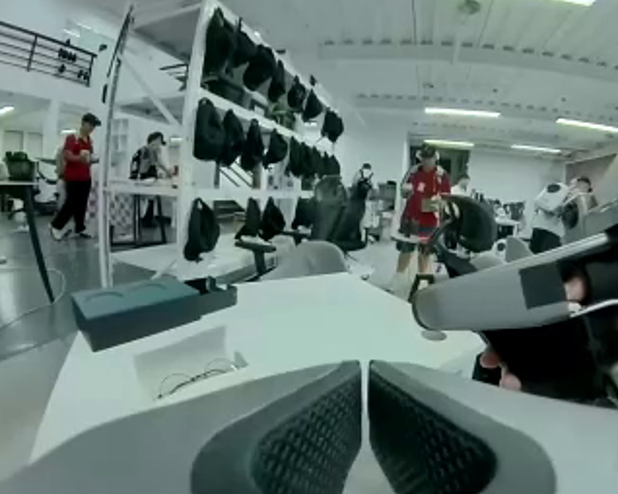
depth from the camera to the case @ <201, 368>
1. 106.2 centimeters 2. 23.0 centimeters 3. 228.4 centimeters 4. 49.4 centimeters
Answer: 4. 49.4 centimeters
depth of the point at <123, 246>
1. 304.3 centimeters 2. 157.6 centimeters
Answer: 1. 304.3 centimeters
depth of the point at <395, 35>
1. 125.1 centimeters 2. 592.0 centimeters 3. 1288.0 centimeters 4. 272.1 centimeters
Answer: 4. 272.1 centimeters
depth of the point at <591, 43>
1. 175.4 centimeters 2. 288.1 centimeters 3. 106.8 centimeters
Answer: 1. 175.4 centimeters
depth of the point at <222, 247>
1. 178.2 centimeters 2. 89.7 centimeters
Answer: 1. 178.2 centimeters
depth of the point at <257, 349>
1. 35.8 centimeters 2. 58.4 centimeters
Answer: 2. 58.4 centimeters
